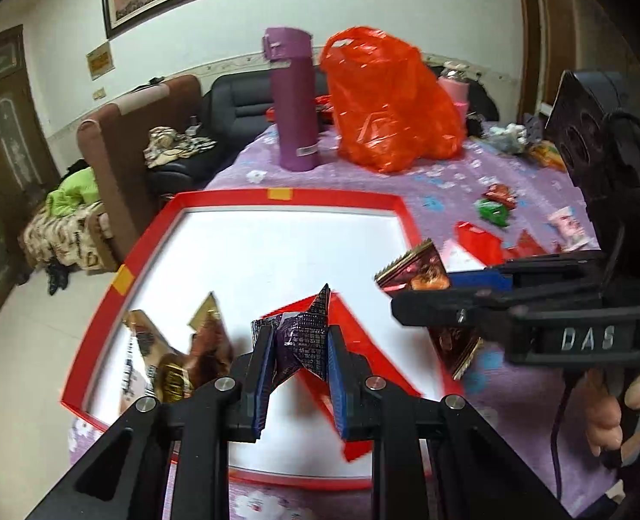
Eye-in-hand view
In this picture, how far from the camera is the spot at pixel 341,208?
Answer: 0.291 m
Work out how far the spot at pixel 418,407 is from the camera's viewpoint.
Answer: 0.071 m
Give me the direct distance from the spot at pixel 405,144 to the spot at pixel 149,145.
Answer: 1.252 m
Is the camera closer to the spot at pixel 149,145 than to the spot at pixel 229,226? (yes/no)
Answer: No
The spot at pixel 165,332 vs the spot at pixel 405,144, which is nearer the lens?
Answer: The spot at pixel 165,332
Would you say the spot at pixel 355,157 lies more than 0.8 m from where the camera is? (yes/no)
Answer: No
